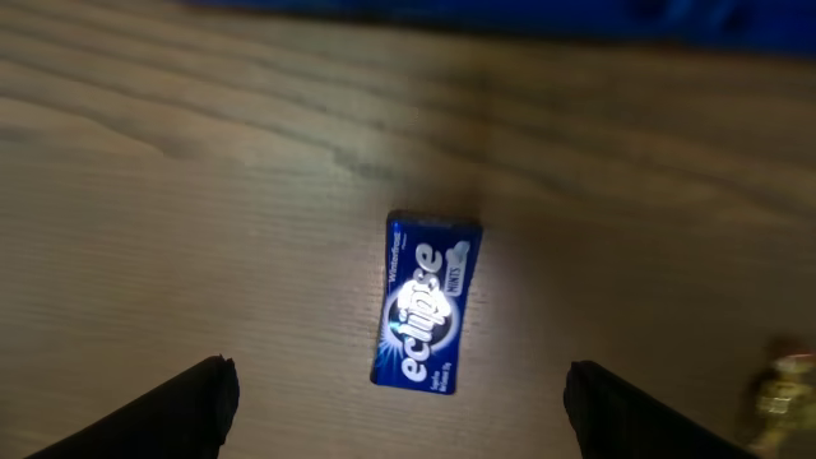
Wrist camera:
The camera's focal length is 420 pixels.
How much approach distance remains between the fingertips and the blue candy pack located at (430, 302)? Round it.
6 cm forward.
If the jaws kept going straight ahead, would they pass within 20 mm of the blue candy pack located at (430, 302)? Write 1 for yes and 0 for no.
0
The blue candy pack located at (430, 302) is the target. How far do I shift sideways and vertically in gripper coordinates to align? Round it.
1 cm right; 3 cm down.
